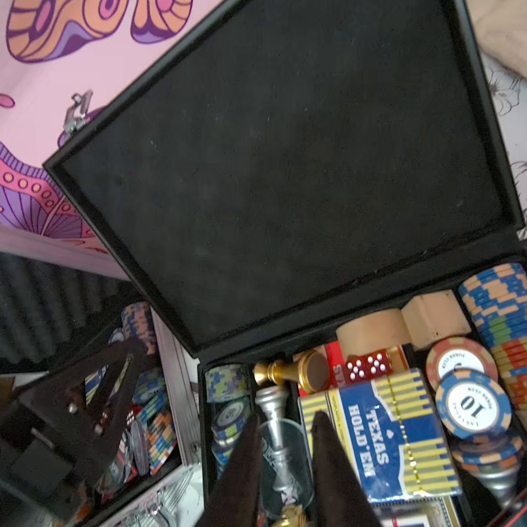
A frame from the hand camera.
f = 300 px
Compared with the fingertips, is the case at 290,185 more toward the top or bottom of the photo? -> The case at 290,185 is nearer the top of the photo than the fingertips.
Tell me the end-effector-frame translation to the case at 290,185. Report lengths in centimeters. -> 0.3 centimeters to the right, 3.5 centimeters up and 16.1 centimeters forward to get there.
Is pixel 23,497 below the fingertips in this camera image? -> Yes.
